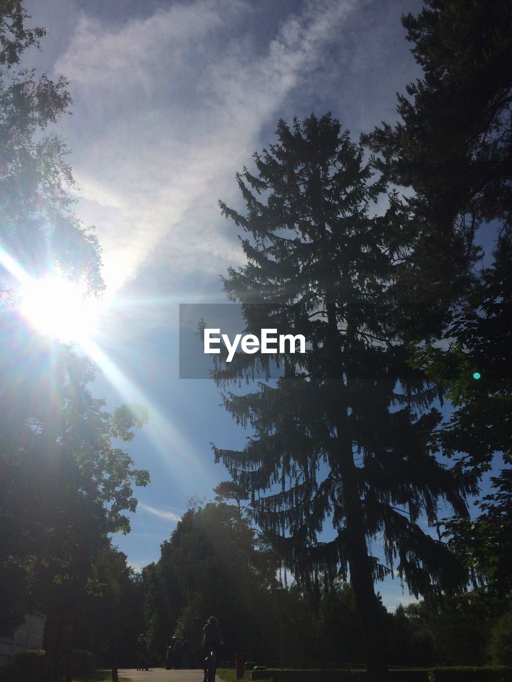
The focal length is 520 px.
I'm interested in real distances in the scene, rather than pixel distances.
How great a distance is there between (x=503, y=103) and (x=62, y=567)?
1694 centimetres

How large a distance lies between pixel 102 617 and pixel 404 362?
135ft

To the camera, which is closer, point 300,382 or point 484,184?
point 484,184

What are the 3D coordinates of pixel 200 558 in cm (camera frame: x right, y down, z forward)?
(-397, 1566, 3747)

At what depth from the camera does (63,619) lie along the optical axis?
22.1 m

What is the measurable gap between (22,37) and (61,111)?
2.23 m

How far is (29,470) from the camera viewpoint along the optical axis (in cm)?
1263

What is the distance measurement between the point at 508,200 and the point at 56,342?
12677 millimetres

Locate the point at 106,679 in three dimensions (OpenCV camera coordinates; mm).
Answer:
(-6281, 14208, 21891)

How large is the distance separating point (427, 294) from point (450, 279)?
0.60 metres

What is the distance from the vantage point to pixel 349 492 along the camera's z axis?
1517 centimetres

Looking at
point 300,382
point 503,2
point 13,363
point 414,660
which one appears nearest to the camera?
point 503,2

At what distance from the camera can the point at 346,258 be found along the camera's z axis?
1731 cm

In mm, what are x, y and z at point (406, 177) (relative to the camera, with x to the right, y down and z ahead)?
(3698, -4040, 12844)

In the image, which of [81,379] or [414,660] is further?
[414,660]

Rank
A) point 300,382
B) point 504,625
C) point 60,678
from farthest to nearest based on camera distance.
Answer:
point 504,625
point 60,678
point 300,382

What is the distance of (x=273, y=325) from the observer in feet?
57.9

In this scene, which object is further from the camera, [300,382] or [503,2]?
[300,382]

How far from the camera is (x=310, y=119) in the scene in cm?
2062

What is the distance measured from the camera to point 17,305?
15.8m

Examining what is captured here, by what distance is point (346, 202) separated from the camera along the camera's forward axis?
1866cm

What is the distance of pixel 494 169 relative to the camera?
11406 millimetres

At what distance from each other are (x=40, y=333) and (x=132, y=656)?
63648 mm
